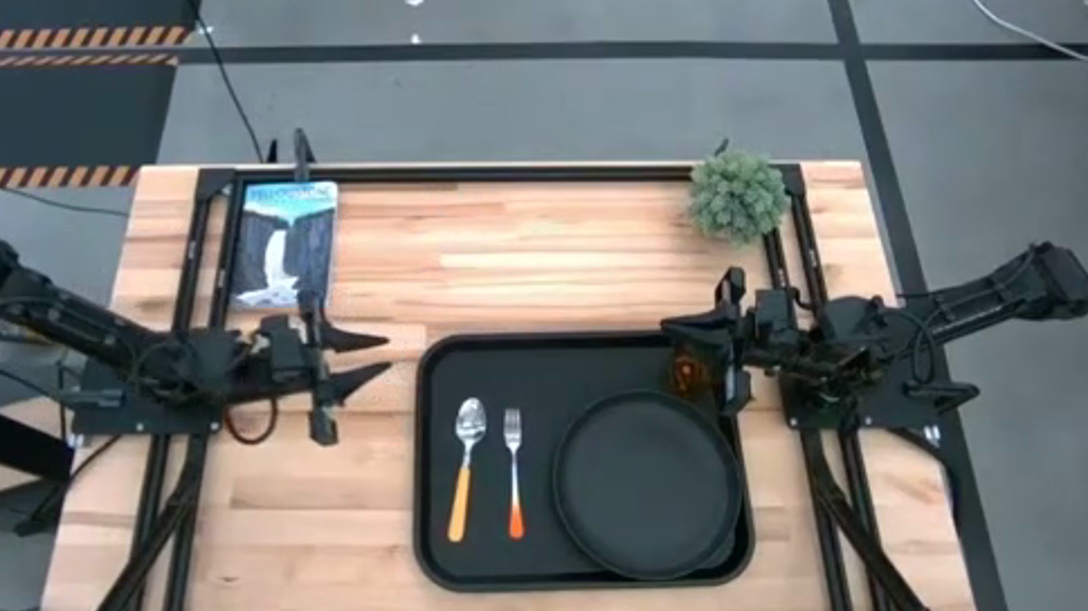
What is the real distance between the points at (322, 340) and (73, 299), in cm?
26.3
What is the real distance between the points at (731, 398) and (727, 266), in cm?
18.0
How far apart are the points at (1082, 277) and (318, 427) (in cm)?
90.0
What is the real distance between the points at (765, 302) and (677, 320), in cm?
10.4
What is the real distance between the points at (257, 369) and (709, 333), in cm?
52.0
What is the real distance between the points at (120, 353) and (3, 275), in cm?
14.6
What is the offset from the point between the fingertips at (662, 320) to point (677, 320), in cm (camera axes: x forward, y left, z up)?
-0.1, -1.8, 0.0
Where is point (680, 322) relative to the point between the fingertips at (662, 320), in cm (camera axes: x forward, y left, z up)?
0.4, -2.2, -0.3
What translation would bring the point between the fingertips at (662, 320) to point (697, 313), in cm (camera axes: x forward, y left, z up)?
-0.2, -4.2, 0.8
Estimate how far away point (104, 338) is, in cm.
77.3
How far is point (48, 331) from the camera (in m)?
0.805
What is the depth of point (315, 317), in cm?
85.8
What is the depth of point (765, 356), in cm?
82.8
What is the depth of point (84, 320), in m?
0.761
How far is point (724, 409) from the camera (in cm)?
80.9
